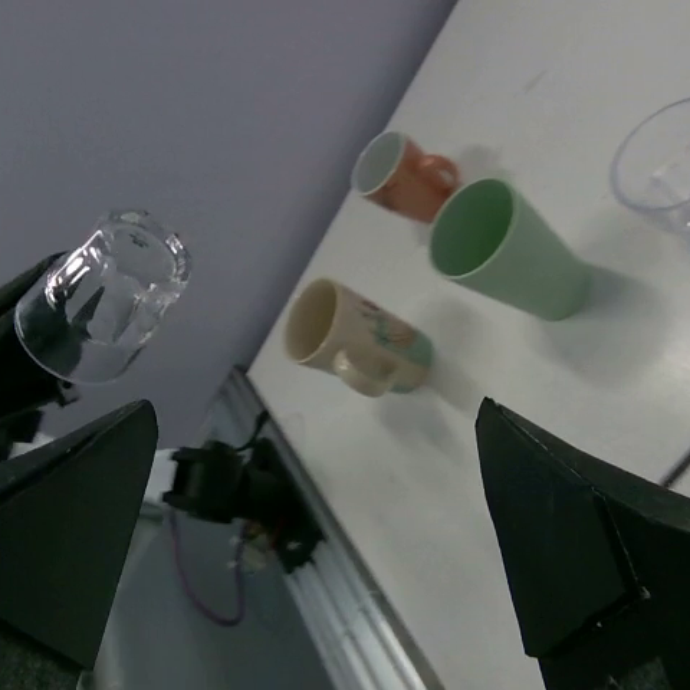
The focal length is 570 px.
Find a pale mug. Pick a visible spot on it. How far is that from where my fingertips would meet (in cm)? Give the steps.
Where the fingertips would meet: at (314, 412), depth: about 14.9 cm
Pale mug: at (341, 334), depth: about 53.1 cm
Forward = object depth - fingertip depth = 53.1 - 14.9 = 38.2 cm
Right of the fingertips: about 1.2 cm
Down from the fingertips: about -2.6 cm
Straight-line distance = sqrt(forward^2 + right^2 + down^2) = sqrt(38.2^2 + 1.2^2 + (-2.6)^2) = 38.3 cm
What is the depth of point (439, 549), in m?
0.514
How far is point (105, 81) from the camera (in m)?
0.713
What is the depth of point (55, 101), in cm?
69.9
